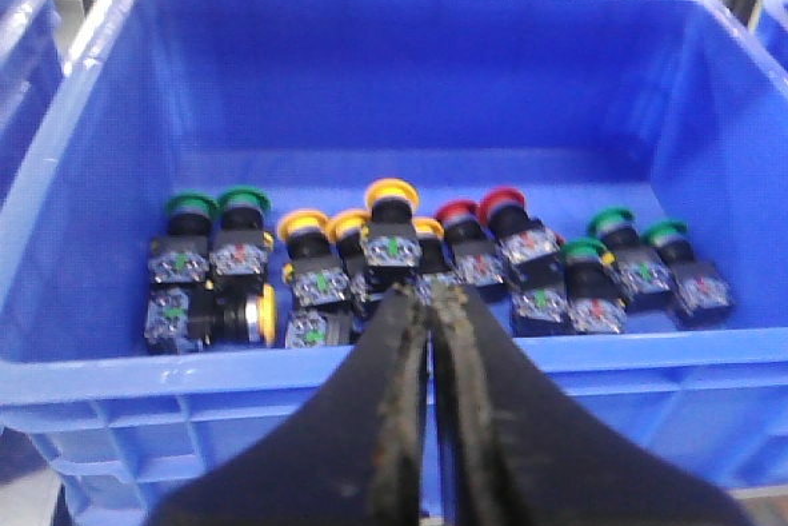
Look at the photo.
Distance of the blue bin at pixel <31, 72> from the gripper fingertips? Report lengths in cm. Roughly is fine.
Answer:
37
